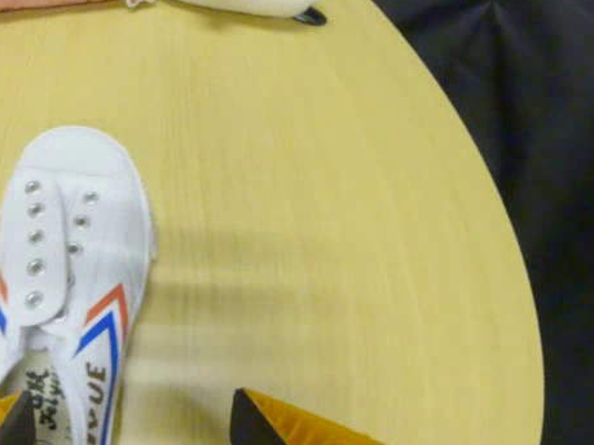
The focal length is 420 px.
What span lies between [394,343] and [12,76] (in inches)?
14.72

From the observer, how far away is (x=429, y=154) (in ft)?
1.215

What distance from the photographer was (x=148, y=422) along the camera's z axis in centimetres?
17.5

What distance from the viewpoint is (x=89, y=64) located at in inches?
11.87

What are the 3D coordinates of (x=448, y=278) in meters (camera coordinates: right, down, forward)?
(0.120, 0.047, 0.303)

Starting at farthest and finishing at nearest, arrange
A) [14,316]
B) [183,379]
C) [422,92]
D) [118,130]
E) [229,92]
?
[422,92] → [229,92] → [118,130] → [183,379] → [14,316]

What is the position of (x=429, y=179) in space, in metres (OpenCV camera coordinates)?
(0.119, -0.041, 0.352)

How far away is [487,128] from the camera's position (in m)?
0.745

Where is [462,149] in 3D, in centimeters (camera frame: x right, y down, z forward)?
(17.6, -8.0, 39.7)

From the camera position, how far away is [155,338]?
0.202 m

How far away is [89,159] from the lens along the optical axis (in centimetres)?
20.8

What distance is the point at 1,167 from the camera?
0.728ft

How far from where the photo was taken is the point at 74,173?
0.653 feet

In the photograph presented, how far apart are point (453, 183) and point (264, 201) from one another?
0.626ft

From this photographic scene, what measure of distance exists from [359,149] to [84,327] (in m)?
0.262

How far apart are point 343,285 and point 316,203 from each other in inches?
2.69

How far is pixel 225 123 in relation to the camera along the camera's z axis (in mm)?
307

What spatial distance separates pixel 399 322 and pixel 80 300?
197mm

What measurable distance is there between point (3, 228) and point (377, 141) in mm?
297

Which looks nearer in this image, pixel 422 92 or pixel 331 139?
pixel 331 139

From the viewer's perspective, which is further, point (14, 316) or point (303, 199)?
point (303, 199)

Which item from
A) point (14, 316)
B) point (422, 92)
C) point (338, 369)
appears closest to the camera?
point (14, 316)

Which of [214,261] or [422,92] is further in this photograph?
[422,92]
